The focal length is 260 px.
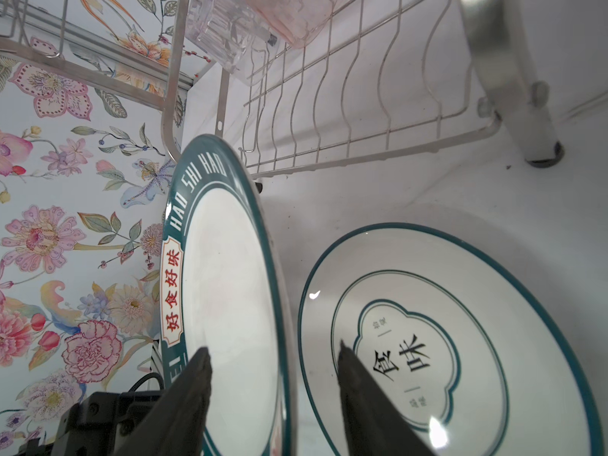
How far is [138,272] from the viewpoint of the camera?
0.691 metres

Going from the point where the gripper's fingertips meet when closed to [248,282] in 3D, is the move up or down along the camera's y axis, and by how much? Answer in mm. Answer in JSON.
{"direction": "up", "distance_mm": 19}

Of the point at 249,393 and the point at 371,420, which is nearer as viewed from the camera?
the point at 371,420

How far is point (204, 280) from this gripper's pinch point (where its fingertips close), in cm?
10.7

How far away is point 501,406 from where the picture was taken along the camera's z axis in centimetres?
18.2

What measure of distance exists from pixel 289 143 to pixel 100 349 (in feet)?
2.427

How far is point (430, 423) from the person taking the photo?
20.8cm

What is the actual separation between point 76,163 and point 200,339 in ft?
2.157

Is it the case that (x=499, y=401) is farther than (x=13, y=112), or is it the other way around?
(x=13, y=112)

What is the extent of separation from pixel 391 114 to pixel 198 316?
23.8cm

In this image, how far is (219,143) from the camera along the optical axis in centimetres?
11.6

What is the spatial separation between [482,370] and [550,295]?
6.0 centimetres

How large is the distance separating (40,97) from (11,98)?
50 millimetres

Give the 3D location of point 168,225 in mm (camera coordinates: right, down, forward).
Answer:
(-115, -2, 203)

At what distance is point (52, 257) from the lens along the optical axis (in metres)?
0.553

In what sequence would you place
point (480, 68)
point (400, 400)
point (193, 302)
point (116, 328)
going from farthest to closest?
point (116, 328), point (400, 400), point (193, 302), point (480, 68)

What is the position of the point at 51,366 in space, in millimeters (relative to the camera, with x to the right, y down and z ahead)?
(-626, 325, 571)

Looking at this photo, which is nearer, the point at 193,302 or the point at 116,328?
the point at 193,302

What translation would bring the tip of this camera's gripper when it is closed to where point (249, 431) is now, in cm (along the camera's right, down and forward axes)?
(-1.6, 5.7, 4.4)

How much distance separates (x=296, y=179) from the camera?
33.0 centimetres

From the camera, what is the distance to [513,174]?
18.4 cm

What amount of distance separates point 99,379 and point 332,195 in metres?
0.806

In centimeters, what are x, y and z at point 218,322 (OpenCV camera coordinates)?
(-6.3, 6.4, 18.0)

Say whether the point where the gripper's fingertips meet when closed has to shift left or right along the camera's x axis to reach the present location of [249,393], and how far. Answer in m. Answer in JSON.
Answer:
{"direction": "left", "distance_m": 0.018}

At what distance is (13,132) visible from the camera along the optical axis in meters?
0.486

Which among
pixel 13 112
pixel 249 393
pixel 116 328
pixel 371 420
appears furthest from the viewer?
pixel 116 328

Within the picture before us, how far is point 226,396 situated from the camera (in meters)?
0.166
